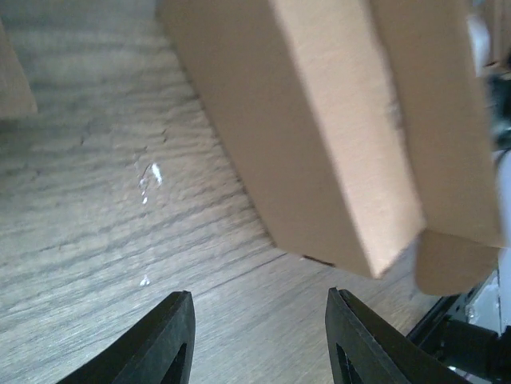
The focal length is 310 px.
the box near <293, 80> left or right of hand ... Right
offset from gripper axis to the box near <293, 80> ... Right 0.014 m, up 0.059 m
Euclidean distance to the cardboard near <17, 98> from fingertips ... 0.130 m
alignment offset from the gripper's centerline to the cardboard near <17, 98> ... Left 0.101 m, up 0.054 m
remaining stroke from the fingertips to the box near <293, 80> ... 0.071 m
